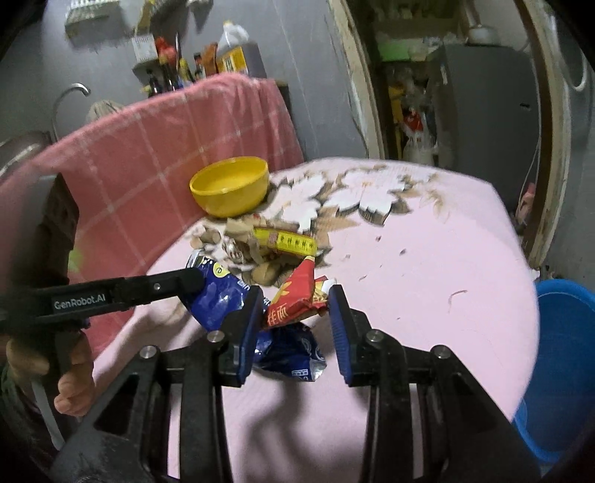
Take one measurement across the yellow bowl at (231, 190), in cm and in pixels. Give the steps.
True span ≈ 12.2 cm
Opposite edges: (193, 197), (269, 177)
Span in the image = √((269 - 193)² + (197 - 177)²) = 79 px
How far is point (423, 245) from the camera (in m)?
0.180
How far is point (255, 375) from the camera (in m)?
0.133
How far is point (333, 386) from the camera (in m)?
0.114
